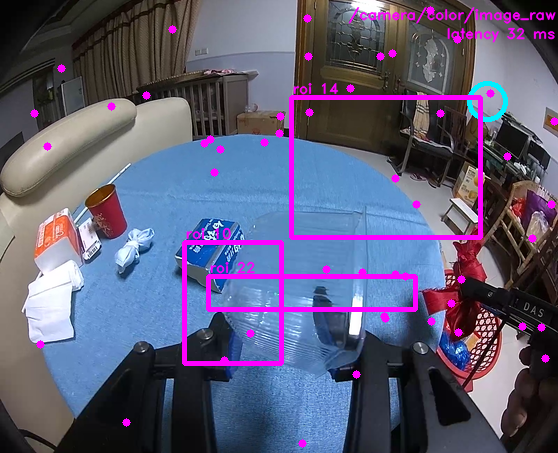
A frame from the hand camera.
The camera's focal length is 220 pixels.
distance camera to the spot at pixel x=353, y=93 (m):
1.97
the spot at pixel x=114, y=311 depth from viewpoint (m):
0.22
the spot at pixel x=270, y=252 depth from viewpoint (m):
0.08
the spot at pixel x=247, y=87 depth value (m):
2.05
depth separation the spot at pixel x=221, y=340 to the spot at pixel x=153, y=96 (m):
1.59
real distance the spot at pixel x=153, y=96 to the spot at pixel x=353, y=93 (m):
2.27
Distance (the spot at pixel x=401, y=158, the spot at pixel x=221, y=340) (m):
2.75
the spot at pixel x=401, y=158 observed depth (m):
2.13
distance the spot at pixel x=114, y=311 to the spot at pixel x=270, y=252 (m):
0.27
